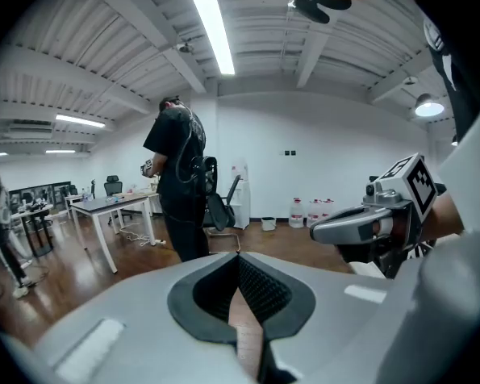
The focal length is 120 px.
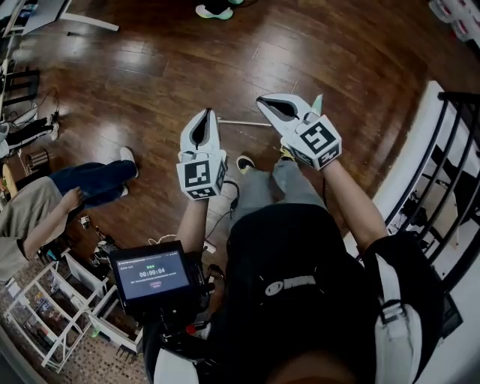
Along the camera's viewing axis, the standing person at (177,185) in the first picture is 2 feet out.
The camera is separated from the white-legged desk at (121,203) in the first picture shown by 3 feet.
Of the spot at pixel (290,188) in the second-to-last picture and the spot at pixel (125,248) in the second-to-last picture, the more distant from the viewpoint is the spot at pixel (290,188) in the second-to-last picture.
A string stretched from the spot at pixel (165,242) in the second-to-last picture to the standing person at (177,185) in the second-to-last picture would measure 4 feet.
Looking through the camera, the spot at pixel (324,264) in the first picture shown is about 3 feet away.
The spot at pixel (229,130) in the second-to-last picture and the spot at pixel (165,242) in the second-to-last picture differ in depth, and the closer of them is the spot at pixel (165,242) in the second-to-last picture.
